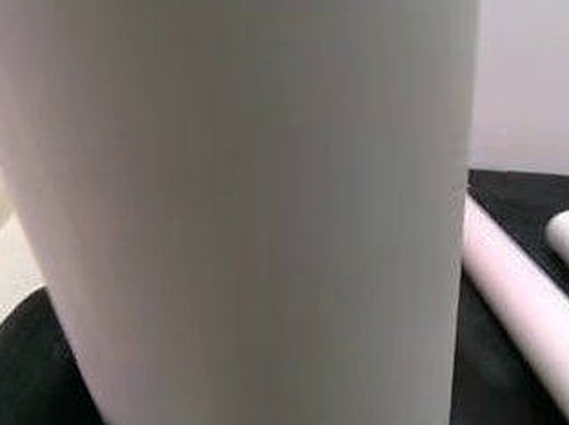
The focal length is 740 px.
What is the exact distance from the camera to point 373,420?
63mm

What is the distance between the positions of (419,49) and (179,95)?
0.75 inches

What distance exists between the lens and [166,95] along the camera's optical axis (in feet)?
0.183

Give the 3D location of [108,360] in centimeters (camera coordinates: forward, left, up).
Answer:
(6.4, 1.5, -1.3)

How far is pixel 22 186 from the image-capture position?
60mm

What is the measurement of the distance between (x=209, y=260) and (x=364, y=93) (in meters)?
0.018

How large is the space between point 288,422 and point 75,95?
0.031 metres

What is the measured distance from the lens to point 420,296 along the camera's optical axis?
62 mm

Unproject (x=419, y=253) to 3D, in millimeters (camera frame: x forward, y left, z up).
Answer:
(60, -11, -3)

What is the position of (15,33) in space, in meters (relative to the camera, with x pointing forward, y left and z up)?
(0.056, 0.020, 0.013)

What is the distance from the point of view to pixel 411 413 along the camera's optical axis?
66 millimetres

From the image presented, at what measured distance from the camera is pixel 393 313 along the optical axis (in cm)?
6.0

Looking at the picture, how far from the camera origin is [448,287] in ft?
0.219

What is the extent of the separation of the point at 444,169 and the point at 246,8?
2.1 centimetres

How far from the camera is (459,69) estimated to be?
61 mm

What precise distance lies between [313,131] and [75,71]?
0.019 meters

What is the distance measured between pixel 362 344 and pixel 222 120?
0.069ft

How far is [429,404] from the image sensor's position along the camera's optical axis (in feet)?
0.224
